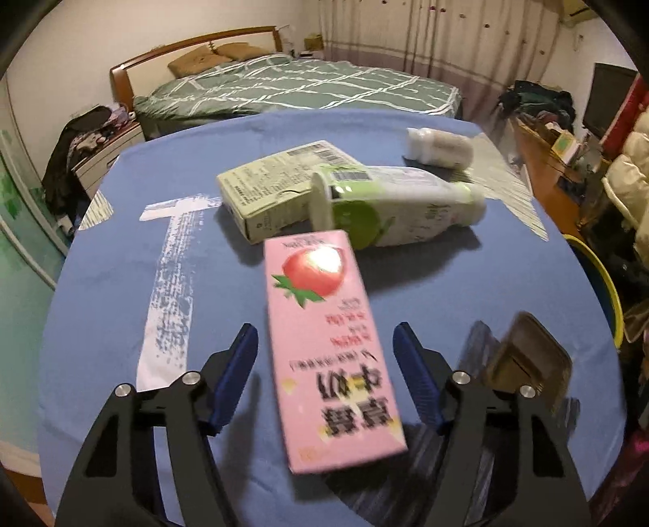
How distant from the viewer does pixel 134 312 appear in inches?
5.99

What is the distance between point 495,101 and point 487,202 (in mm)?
2826

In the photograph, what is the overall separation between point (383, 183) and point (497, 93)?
9.781 ft

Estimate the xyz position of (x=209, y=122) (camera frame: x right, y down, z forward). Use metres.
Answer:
(-0.528, -0.687, 0.954)

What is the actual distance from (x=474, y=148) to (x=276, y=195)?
0.331 m

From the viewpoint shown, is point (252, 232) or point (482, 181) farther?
point (482, 181)

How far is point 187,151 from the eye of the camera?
0.276 meters

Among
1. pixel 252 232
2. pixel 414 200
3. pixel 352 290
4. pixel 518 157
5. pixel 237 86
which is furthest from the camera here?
pixel 237 86

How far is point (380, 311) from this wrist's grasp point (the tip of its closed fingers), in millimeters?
49

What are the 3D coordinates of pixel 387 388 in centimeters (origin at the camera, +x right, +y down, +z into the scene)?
(2.7, 5.0, 9.1)

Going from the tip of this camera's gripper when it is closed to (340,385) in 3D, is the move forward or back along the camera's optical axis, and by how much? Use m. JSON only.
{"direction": "back", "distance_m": 0.038}

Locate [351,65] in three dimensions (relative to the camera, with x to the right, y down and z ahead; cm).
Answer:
(26.4, -177.3, 164.3)

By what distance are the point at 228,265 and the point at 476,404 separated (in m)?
0.176

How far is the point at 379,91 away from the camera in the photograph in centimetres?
108.6

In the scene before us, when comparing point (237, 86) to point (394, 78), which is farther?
point (394, 78)

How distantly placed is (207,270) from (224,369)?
0.380 ft

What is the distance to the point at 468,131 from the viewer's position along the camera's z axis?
1.068 feet

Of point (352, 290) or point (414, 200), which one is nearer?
point (352, 290)

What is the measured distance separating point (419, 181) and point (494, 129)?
298.4 cm

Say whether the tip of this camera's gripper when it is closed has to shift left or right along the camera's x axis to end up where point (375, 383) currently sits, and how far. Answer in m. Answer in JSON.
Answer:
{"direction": "right", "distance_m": 0.022}

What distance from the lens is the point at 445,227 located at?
181 mm

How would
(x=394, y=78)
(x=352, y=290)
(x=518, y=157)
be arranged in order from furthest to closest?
(x=394, y=78) > (x=518, y=157) > (x=352, y=290)

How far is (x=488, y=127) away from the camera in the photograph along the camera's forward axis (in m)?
1.992

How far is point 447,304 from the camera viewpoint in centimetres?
16.3

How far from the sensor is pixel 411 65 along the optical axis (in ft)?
6.599

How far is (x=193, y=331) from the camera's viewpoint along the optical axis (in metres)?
0.148

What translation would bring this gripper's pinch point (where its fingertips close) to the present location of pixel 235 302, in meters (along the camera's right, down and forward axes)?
(-0.058, -0.011, 0.031)
